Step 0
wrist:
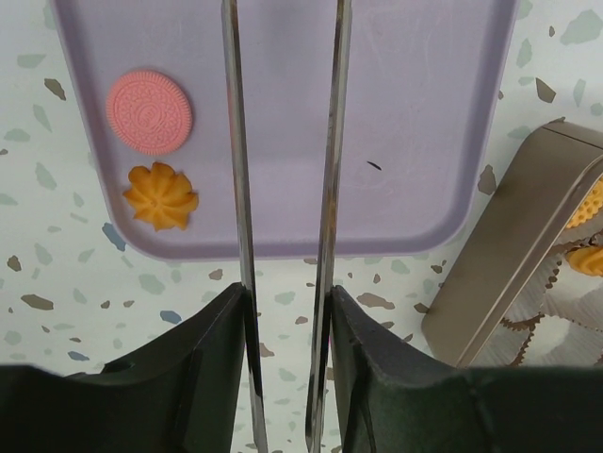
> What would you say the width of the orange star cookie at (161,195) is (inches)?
1.5
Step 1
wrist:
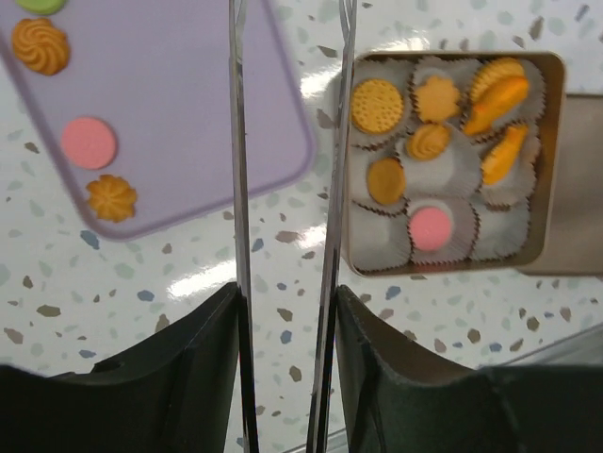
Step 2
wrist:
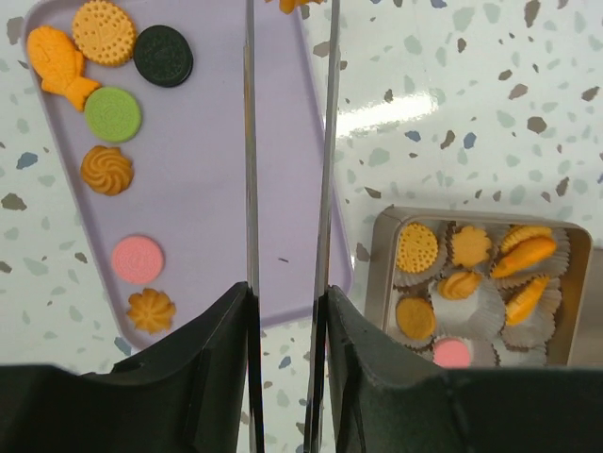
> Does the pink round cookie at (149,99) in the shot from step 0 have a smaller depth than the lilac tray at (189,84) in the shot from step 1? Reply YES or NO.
YES.
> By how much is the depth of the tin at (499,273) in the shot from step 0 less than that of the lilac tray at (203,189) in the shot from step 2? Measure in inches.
4.3
